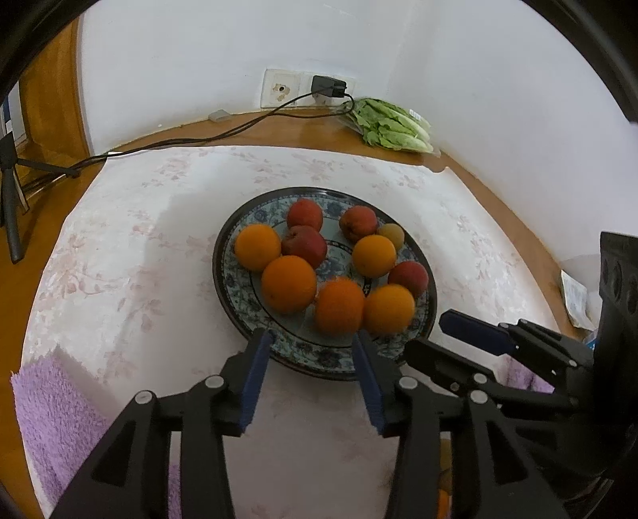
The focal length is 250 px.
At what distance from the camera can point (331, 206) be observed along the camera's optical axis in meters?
0.231

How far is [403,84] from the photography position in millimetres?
510

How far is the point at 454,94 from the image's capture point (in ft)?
1.401

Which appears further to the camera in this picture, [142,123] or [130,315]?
[142,123]

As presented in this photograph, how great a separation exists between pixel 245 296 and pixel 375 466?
0.465ft

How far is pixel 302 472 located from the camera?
0.346 feet

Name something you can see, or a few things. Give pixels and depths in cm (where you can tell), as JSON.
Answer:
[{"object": "purple towel", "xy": [51, 415]}, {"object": "plate", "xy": [426, 320], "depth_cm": 16.7}, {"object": "pale flowered cloth", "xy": [127, 248], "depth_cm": 16.3}, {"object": "small yellowish fruit", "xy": [390, 236], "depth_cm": 19.7}, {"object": "wall socket", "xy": [280, 88], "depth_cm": 39.0}]

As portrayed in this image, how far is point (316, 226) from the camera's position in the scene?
18.6cm

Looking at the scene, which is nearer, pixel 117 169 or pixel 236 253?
pixel 236 253

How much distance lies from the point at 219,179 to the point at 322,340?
0.202m

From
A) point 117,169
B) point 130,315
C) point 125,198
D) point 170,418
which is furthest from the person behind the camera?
point 117,169

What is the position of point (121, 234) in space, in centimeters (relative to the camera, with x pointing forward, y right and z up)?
(16.9, -16.8, 3.4)

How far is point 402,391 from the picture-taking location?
71mm

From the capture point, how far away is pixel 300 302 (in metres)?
0.143

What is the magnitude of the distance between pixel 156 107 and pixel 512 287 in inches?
23.61

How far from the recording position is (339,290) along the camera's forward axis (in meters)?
0.143

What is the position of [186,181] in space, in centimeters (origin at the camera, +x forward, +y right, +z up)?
(23.1, -13.4, 10.0)

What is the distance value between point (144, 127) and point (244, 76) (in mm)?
201
